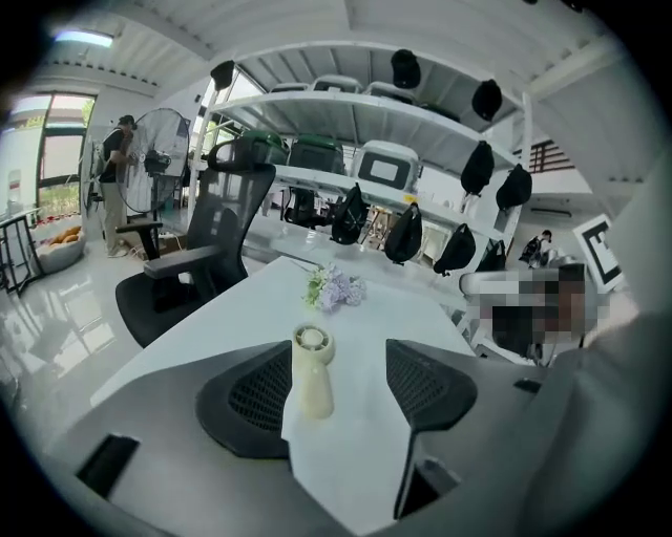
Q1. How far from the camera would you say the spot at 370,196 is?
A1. 27 in

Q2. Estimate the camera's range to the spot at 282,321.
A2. 12 in

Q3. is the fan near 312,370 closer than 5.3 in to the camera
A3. no

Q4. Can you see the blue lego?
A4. no

